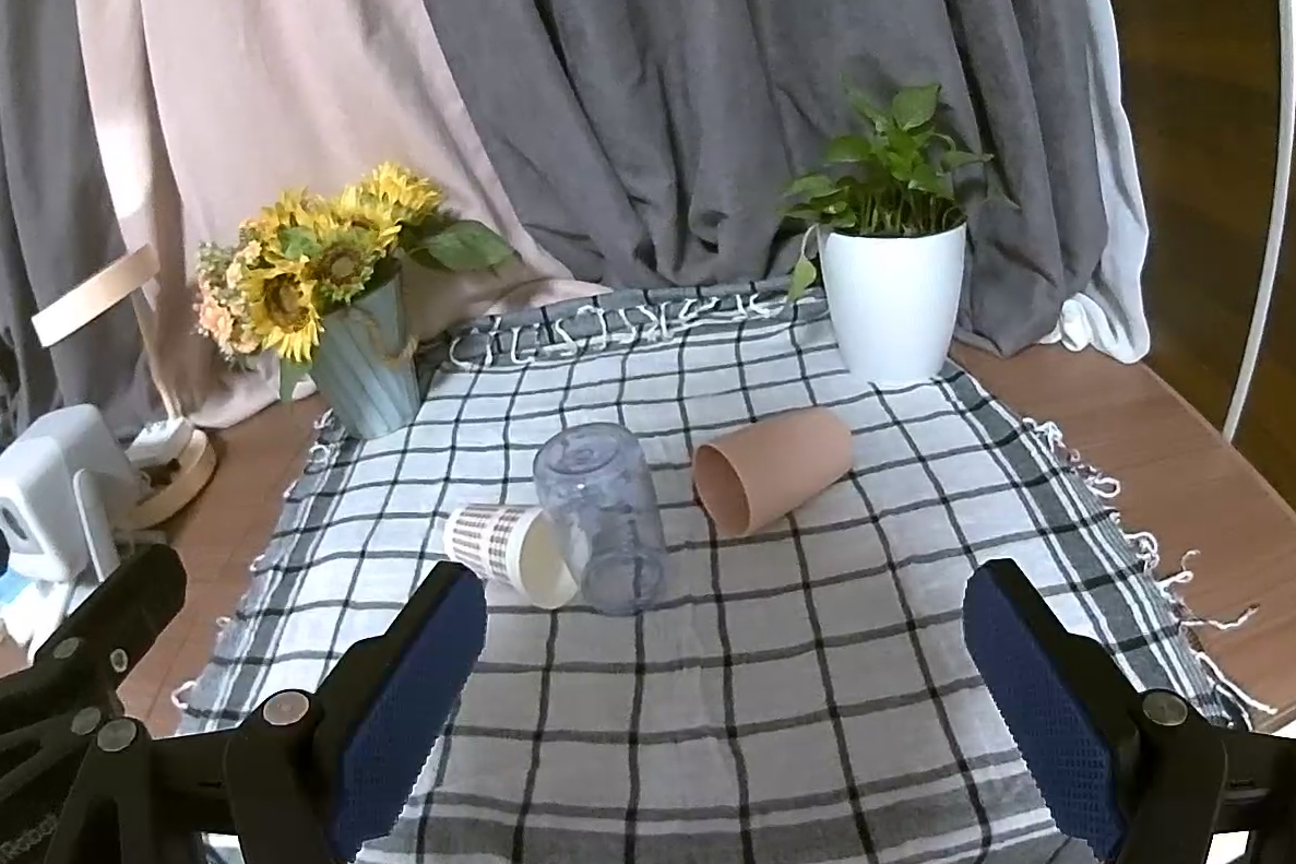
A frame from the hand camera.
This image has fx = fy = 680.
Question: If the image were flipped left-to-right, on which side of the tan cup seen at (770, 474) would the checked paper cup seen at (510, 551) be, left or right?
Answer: Right

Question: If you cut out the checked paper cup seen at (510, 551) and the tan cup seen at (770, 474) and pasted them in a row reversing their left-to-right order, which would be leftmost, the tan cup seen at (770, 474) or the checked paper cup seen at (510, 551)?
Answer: The tan cup

